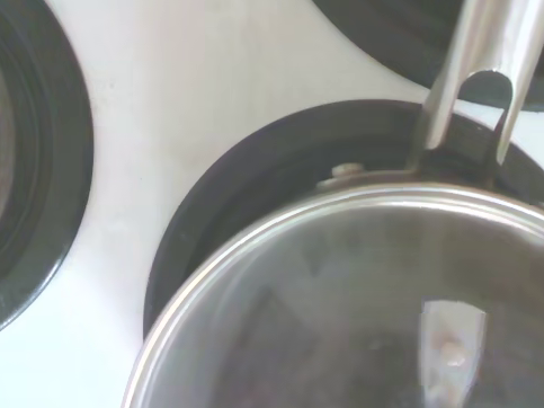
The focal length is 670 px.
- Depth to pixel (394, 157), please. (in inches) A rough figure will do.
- 11in
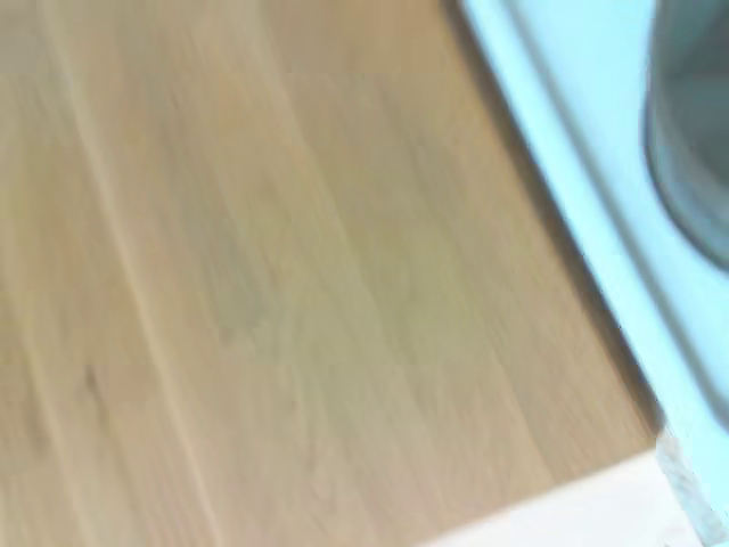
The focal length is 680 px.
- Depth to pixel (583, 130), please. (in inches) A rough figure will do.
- 14in
